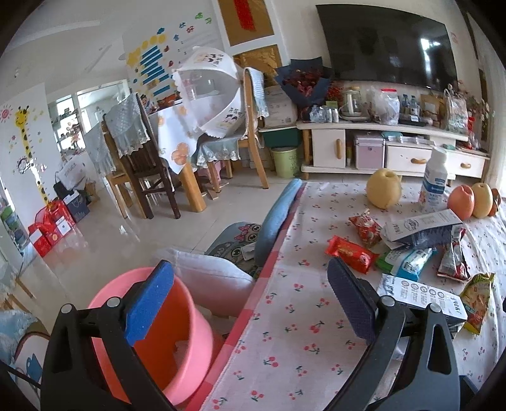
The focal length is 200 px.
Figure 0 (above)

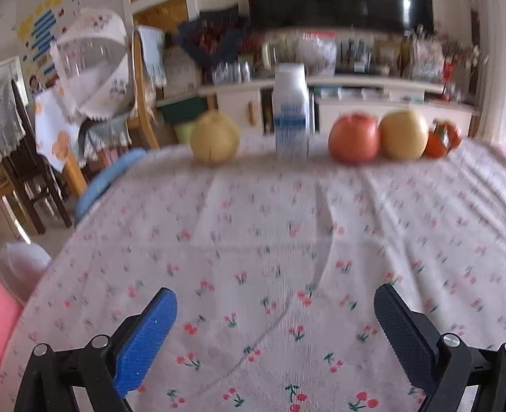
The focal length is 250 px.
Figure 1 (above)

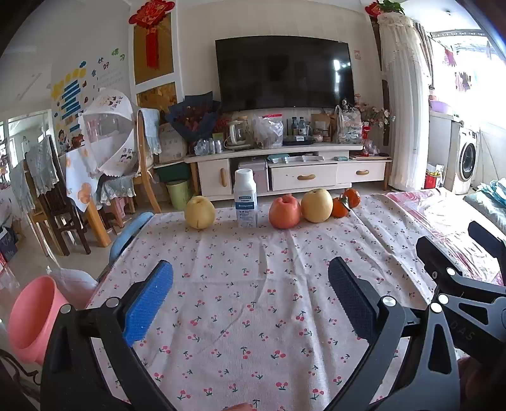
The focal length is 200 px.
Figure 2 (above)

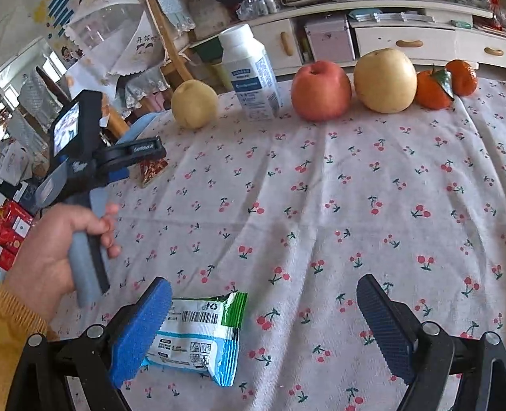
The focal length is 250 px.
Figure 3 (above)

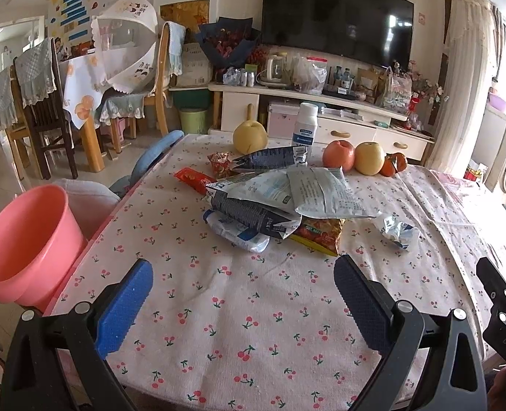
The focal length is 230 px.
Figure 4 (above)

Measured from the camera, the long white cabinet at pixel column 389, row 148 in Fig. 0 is 103.4 centimetres away.
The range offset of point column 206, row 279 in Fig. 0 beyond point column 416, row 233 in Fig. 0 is 9.5 centimetres.
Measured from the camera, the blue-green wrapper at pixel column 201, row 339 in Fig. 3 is 15.2 centimetres away.
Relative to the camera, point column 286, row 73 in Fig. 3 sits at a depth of 124.0 centimetres.
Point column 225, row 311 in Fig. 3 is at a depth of 17.2 centimetres.
